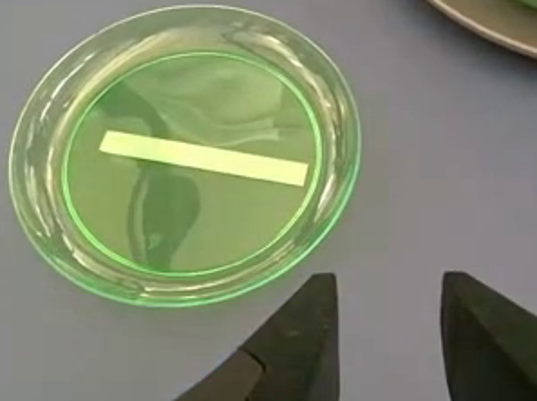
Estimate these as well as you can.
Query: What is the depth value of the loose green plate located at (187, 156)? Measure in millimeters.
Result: Its depth is about 276 millimeters.
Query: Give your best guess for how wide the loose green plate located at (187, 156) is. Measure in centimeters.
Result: About 16.4 centimeters.
